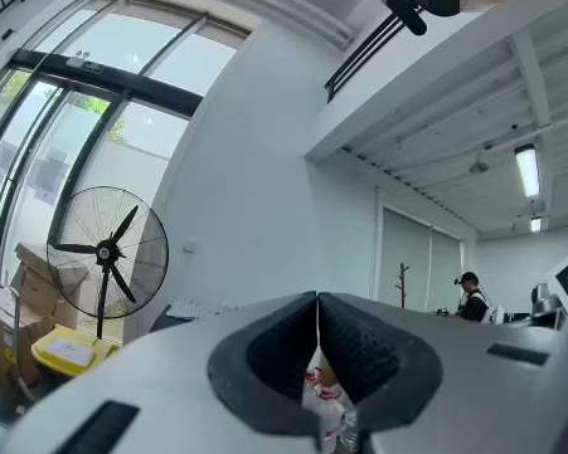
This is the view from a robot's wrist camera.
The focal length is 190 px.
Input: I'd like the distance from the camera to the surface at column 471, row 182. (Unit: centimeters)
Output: 221.9 cm
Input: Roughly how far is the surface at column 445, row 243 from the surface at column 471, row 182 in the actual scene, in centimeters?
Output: 221.6 cm
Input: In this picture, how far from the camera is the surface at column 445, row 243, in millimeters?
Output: 3844 mm
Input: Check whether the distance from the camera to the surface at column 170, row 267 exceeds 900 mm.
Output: yes
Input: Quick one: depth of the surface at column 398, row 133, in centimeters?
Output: 181.4 cm
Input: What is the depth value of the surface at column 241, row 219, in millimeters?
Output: 1904 mm
